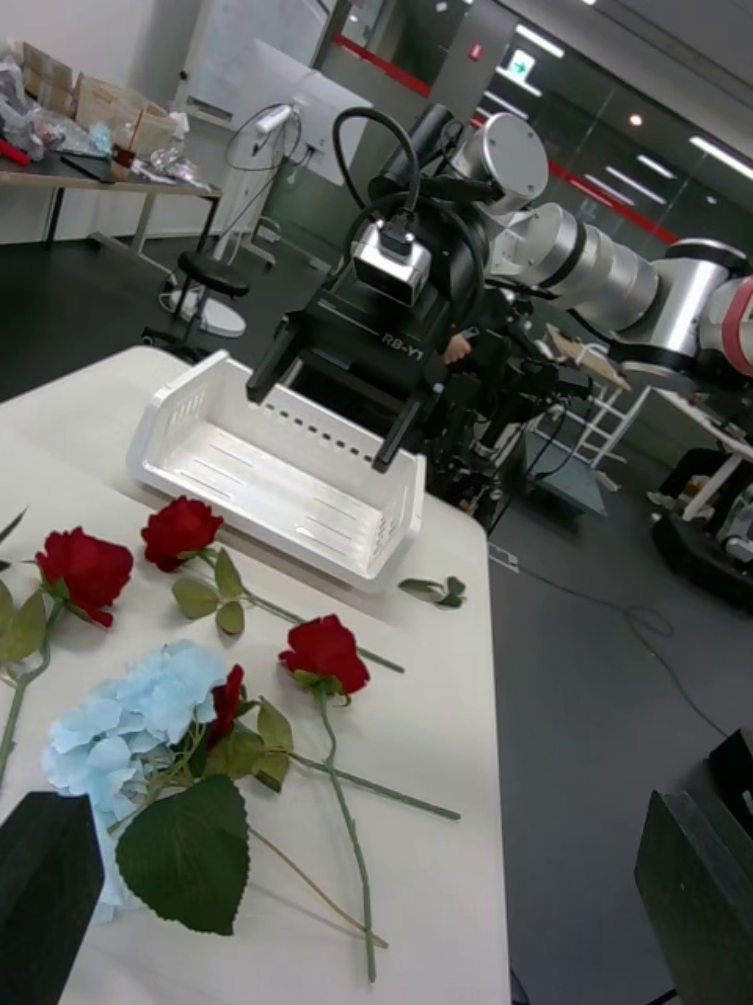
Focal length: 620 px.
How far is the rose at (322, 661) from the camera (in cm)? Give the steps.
Physical size ≈ 7.1 cm
Edge pixels: (307, 624), (334, 691)
Size in pixels = √((334 - 307)² + (691 - 624)²) = 72 px
Depth = focal length × physical size / size in pixels = 620 × 7.1 / 72 = 61.1 cm
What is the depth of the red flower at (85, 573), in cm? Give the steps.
Physical size ≈ 7.8 cm
Edge pixels: (37, 552), (121, 589)
Size in pixels = √((121 - 37)² + (589 - 552)²) = 92 px
Depth = focal length × physical size / size in pixels = 620 × 7.8 / 92 = 52.6 cm
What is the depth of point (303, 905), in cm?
46.2
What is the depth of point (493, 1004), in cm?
47.0
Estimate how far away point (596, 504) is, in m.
3.729
